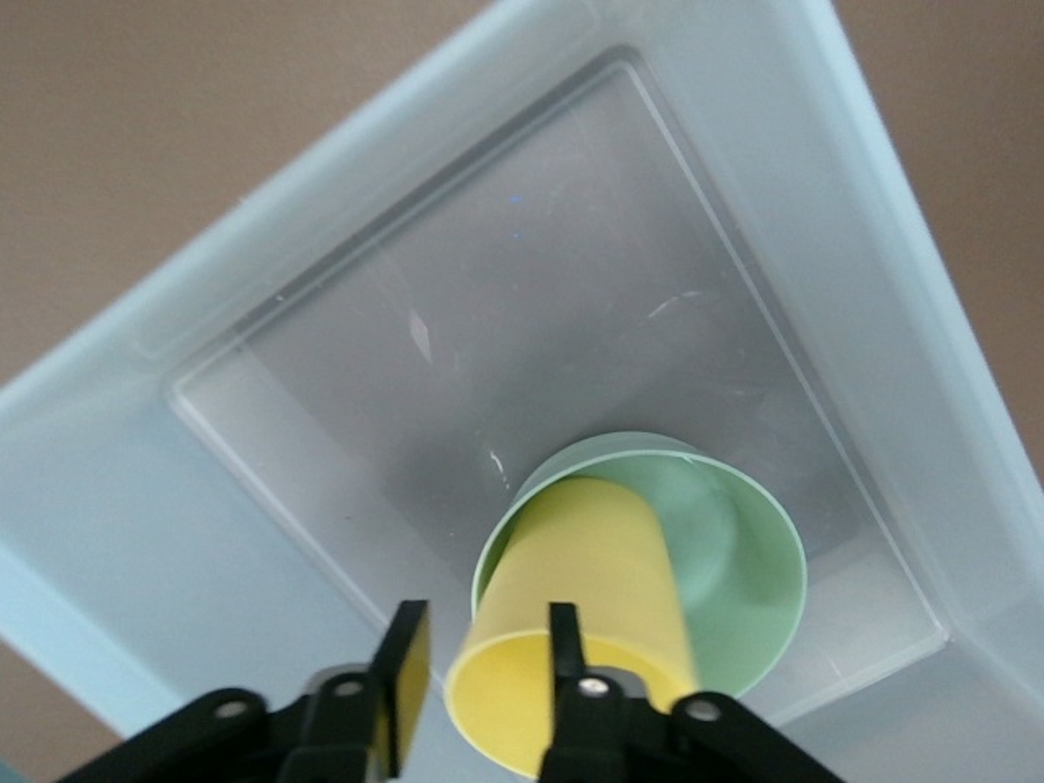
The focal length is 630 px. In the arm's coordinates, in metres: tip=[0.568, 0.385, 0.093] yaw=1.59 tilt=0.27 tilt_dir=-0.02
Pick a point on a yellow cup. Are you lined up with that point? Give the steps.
Yellow cup: at (584, 545)
Where the gripper would land: (497, 523)
Gap right in the picture ≈ 0.028 m
Gap up in the picture ≈ 0.001 m
Picture right, in the arm's axes = (cos(yaw), sin(yaw)) = (cos(1.59), sin(1.59)) = (-0.019, 1.000)
Picture up, in the arm's axes = (-sin(yaw), cos(yaw)) = (-1.000, -0.019)
Move = gap right × picture right + gap up × picture up = 0.028 × (-0.019, 1.000) + 0.001 × (-1.000, -0.019) = (-0.002, 0.028) m
New position = tip + move = (0.568, 0.385) + (-0.002, 0.028) = (0.566, 0.413) m
Length of the move = √((-0.002)² + 0.028²) = 0.028 m
Lined up (within 0.02 m)? 0.028 ≥ 0.02, so no
